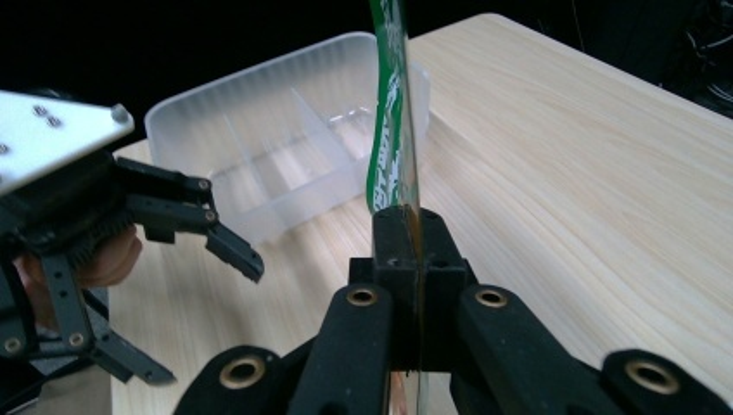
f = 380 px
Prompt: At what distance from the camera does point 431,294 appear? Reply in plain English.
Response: It's 8 centimeters away.

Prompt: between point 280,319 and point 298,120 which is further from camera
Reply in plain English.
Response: Point 298,120 is deeper.

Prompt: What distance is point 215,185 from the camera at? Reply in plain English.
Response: I'd say 40 centimeters.

